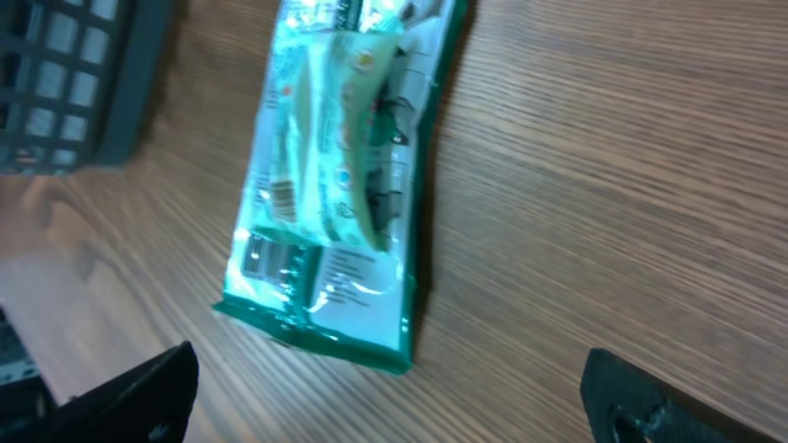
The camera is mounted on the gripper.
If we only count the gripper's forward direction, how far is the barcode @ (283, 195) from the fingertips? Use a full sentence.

Along where the gripper points, the separation between its tips and the barcode @ (283, 195) is 12.4 cm.

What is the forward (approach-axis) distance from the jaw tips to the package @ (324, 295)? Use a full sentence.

The forward offset of the package @ (324, 295) from the gripper's fingertips along the gripper's pointing direction is 11.8 cm.

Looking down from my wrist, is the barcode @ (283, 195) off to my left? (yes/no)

yes

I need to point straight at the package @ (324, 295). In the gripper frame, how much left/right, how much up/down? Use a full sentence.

The sideways and vertical offset from the gripper's axis to the package @ (324, 295) is 3.8 cm left and 6.3 cm down.

